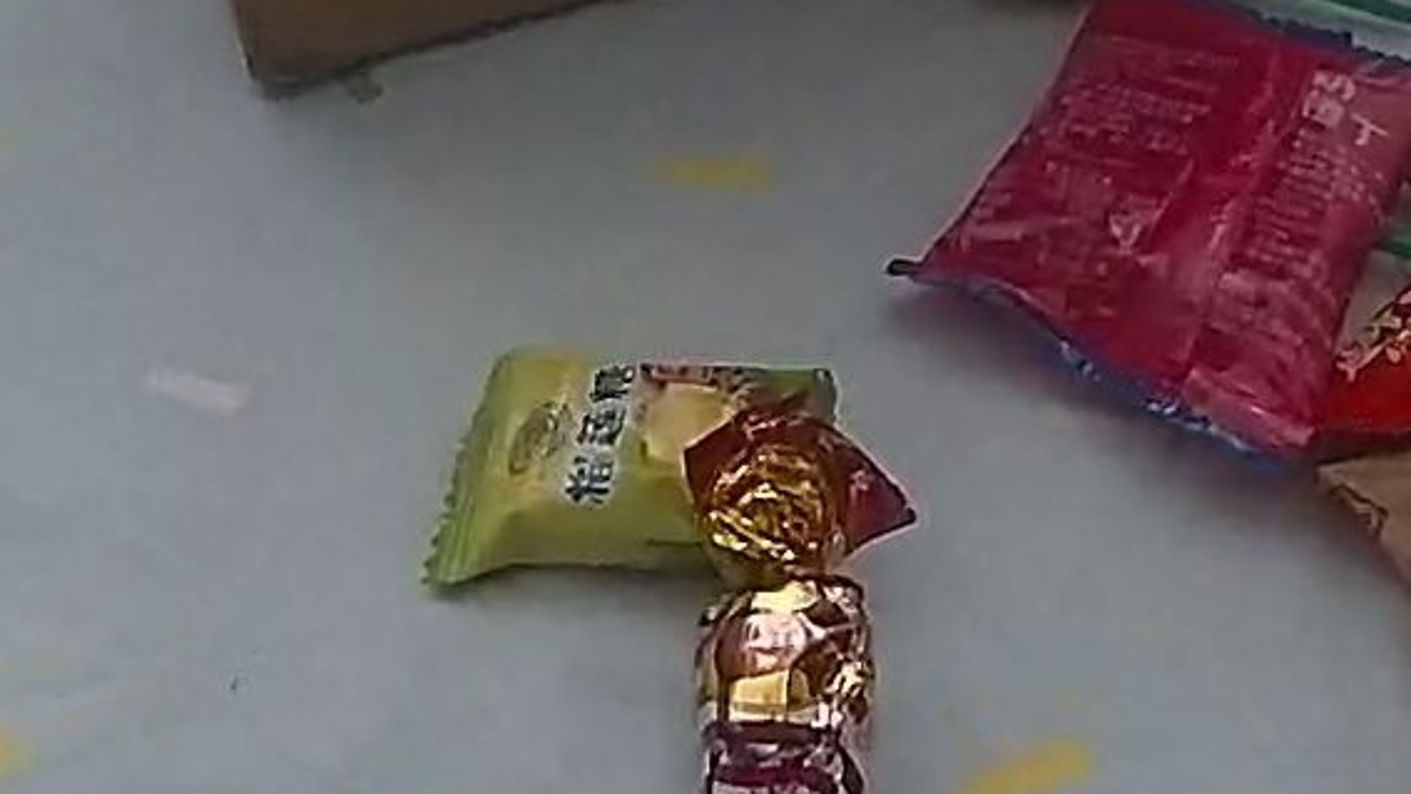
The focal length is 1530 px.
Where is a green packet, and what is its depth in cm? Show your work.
Position in the image: (563, 471)
Edges: (628, 362), (628, 566)
Span in pixels = 566 - 362 = 204 px
True span ≈ 2.3 cm
Distance from the camera = focal length * true span / span in pixels = 1530 * 2.3 / 204 = 17.2 cm
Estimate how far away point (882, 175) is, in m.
0.207
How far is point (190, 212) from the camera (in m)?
0.206
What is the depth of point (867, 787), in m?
0.154
